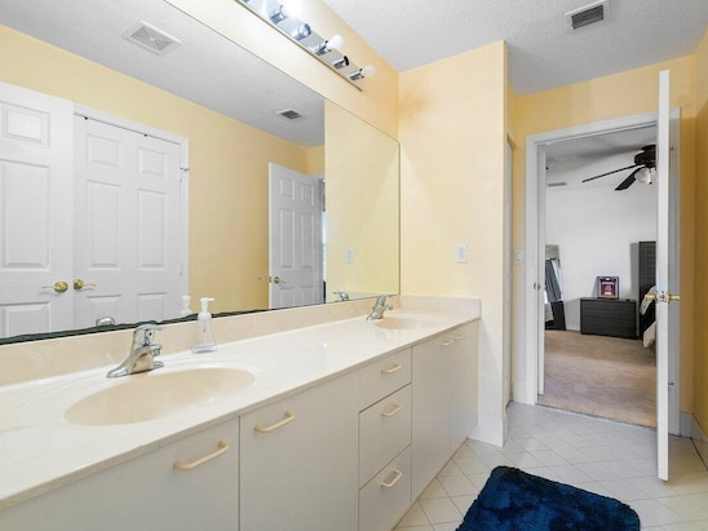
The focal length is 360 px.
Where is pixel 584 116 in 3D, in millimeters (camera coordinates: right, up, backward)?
(1678, 1080, -2641)

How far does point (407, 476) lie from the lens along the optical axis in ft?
4.65

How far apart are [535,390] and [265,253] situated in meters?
2.39

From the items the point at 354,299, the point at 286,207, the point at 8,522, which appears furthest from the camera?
the point at 354,299

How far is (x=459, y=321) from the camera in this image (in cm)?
198

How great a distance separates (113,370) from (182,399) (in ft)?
0.65

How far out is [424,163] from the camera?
2.43 metres

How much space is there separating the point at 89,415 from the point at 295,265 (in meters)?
1.02

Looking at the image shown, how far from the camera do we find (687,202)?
7.63ft

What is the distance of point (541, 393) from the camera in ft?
9.59

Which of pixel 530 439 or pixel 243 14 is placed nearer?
pixel 243 14

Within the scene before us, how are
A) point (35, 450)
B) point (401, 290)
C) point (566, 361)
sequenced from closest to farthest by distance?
point (35, 450)
point (401, 290)
point (566, 361)

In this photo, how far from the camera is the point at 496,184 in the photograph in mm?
2147

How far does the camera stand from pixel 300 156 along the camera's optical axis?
1724mm

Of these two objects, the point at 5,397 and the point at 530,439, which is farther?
the point at 530,439

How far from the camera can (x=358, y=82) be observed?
2085mm

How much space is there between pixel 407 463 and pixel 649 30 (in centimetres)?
265

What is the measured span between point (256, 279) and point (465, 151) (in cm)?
155

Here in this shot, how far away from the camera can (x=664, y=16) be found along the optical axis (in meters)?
1.95

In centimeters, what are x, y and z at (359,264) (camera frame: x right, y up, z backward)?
(3, 1, -220)

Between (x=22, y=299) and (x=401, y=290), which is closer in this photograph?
(x=22, y=299)

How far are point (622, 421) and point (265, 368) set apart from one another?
8.51ft

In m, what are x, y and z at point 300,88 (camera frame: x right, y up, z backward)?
(-0.26, 0.85, -1.72)
